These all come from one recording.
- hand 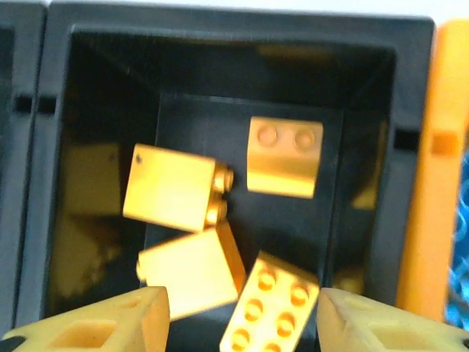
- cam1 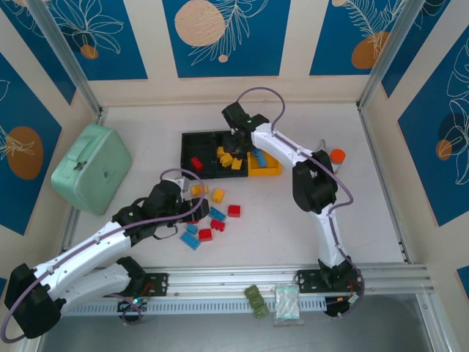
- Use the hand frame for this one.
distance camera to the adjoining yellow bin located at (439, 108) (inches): 4
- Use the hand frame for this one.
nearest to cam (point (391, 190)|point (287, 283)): point (391, 190)
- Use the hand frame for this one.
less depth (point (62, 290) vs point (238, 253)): point (62, 290)
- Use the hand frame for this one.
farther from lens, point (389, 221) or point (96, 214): point (96, 214)
